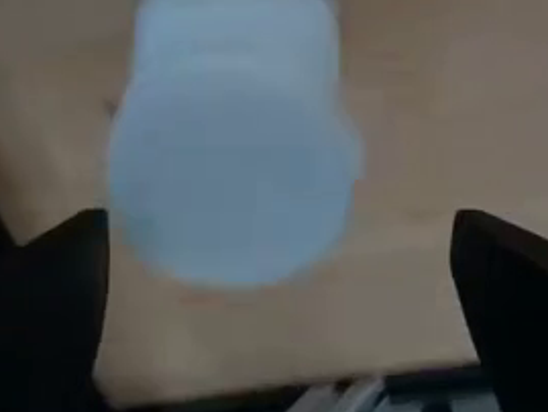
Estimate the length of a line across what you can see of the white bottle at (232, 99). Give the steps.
Real size: about 3.4 cm
Endpoints: (125, 99), (339, 99)
Size in pixels = 339 - 125 = 214 px
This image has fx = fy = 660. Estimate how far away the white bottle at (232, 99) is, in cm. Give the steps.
Depth = focal length * real size / size in pixels = 660 * 3.4 / 214 = 10.5 cm
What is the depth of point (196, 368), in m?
0.252
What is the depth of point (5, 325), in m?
0.068
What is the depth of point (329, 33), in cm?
11.7
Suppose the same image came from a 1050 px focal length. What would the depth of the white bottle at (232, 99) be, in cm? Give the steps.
Depth = focal length * real size / size in pixels = 1050 * 3.4 / 214 = 16.7 cm
